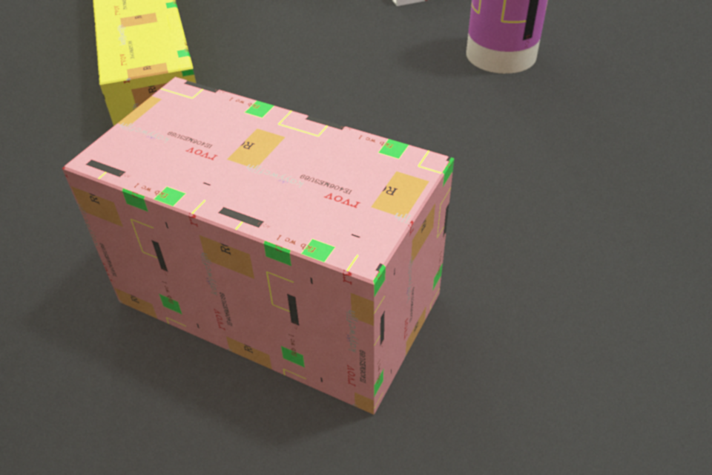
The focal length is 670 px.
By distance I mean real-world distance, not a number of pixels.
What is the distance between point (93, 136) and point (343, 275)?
0.784 feet

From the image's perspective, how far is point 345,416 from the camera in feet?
0.839

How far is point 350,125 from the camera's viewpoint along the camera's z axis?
385 millimetres

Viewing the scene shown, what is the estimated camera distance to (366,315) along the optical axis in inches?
8.40

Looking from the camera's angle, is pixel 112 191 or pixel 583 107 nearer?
pixel 112 191

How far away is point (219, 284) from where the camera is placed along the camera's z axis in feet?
0.800

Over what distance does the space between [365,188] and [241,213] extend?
43mm

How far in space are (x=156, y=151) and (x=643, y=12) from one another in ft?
1.234

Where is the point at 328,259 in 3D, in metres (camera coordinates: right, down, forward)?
(-0.008, 0.007, 0.207)

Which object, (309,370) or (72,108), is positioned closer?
(309,370)

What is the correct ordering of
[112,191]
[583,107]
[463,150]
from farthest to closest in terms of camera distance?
[583,107] → [463,150] → [112,191]

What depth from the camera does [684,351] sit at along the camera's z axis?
0.273 m

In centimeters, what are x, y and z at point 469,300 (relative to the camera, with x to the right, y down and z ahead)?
(4.9, 2.8, 29.4)

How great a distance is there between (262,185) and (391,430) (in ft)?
0.337

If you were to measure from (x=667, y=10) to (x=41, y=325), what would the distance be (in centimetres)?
44.6

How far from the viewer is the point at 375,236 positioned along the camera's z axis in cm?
21.4

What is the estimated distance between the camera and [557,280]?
301 mm

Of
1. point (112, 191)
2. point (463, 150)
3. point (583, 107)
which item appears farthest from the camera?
point (583, 107)

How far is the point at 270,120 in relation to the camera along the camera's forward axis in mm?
258

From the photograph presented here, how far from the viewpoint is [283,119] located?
0.848ft

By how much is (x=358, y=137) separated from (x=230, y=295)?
0.246ft

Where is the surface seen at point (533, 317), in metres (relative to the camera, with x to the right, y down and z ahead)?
(0.076, 0.034, 0.287)
